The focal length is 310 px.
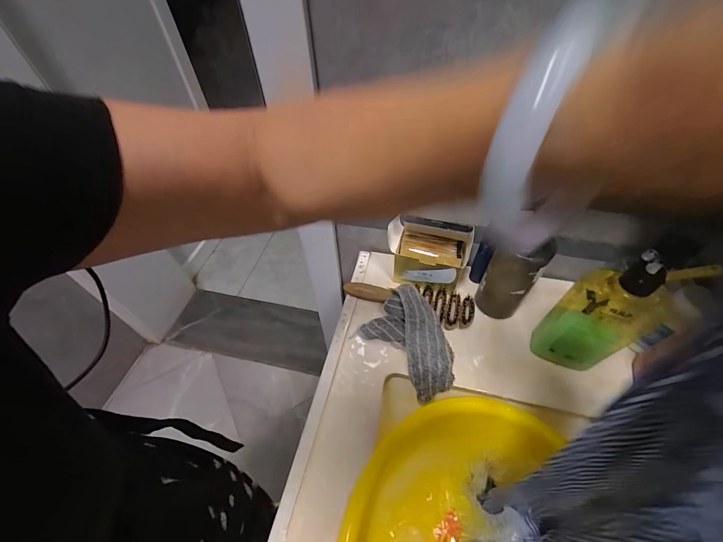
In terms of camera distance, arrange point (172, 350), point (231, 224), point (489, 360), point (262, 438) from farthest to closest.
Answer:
1. point (172, 350)
2. point (262, 438)
3. point (489, 360)
4. point (231, 224)

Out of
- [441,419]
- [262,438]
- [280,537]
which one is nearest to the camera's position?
[280,537]

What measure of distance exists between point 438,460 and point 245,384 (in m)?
1.00

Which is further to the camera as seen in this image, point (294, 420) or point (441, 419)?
point (294, 420)

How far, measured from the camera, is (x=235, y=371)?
126.7cm

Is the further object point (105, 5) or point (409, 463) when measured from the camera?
point (409, 463)

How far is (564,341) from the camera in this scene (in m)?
0.41

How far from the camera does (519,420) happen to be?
17.07 inches

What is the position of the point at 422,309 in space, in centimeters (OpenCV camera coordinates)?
(9.2, 5.8, 47.6)

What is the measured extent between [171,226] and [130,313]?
4.294ft

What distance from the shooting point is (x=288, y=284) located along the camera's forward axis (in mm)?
1446

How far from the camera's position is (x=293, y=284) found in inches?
56.86

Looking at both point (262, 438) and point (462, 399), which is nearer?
point (462, 399)

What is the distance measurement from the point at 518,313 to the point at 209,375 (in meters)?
1.21

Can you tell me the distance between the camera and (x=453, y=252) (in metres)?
0.52

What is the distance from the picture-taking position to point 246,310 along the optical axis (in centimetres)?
139.9

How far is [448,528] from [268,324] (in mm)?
1082

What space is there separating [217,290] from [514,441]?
1362 mm

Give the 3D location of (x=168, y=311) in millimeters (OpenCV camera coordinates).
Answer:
(-807, 167, 1310)

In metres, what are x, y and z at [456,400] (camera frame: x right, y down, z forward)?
(0.133, 0.182, 0.442)

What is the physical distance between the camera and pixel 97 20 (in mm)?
227

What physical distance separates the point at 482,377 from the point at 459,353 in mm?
47

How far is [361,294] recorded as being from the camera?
1.764 ft
